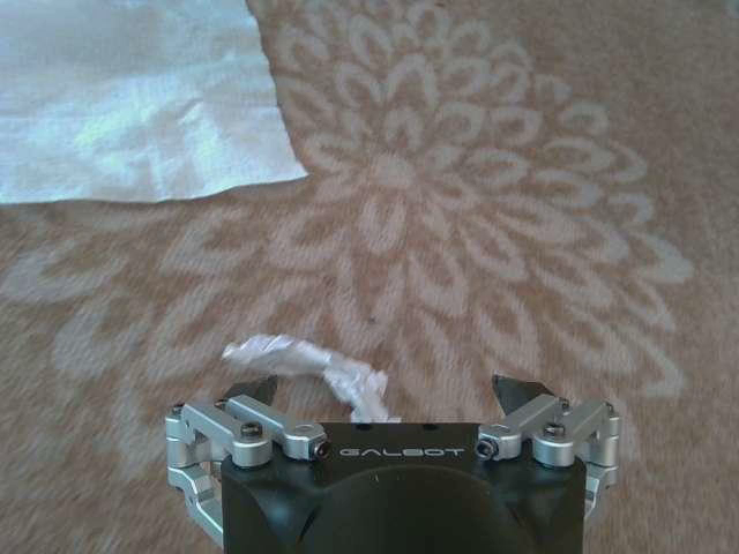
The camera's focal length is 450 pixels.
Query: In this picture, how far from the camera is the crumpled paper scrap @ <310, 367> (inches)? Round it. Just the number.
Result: 10
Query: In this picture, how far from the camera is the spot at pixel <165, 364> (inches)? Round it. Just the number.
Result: 9
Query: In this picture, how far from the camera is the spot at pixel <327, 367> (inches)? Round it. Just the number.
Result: 10
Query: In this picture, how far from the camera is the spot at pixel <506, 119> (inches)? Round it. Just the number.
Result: 15
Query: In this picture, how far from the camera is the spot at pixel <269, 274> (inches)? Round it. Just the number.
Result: 10
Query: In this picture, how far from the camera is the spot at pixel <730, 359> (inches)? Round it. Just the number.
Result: 12
